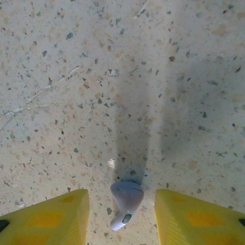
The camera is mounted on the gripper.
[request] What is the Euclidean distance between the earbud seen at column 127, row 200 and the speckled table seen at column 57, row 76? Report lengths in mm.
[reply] 75 millimeters.
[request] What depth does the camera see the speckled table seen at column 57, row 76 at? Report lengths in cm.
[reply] 11 centimeters.
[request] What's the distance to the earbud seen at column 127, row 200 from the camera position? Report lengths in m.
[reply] 0.09 meters.
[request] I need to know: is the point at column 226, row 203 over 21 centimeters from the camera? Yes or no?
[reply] No.
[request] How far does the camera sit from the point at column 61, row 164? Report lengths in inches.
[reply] 5 inches.
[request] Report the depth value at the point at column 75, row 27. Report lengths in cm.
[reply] 10 centimeters.
